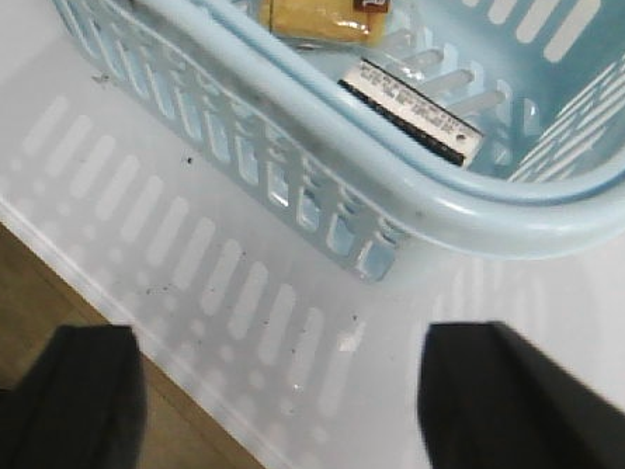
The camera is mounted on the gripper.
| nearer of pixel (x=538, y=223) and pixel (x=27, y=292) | pixel (x=538, y=223) |
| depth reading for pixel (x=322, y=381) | 355 millimeters |
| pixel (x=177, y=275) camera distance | 365 millimeters |
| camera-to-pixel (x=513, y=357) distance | 106 millimeters |
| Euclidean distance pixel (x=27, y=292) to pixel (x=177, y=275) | 865 millimeters |
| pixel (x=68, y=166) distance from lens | 380 millimeters |
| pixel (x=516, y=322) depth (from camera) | 377 millimeters |
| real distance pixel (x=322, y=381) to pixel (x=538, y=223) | 193 millimeters |
